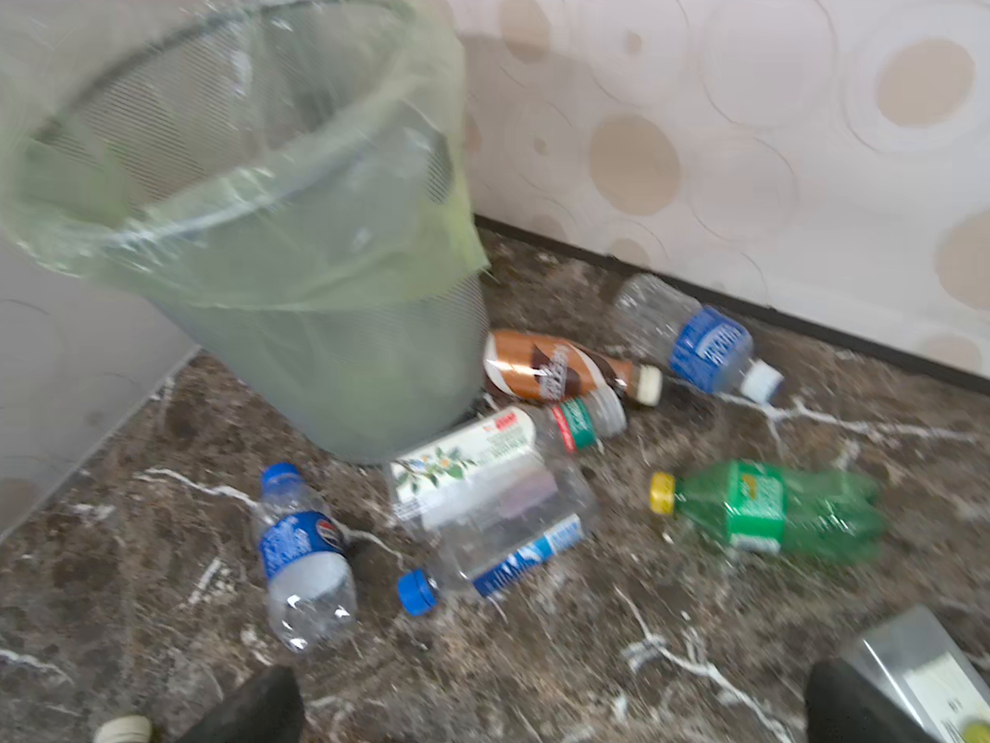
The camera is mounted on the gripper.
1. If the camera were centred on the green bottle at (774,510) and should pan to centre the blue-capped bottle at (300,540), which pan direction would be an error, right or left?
Right
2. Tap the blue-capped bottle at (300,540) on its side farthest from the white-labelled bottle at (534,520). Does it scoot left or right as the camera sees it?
Right
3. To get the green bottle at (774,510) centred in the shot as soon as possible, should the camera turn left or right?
Right
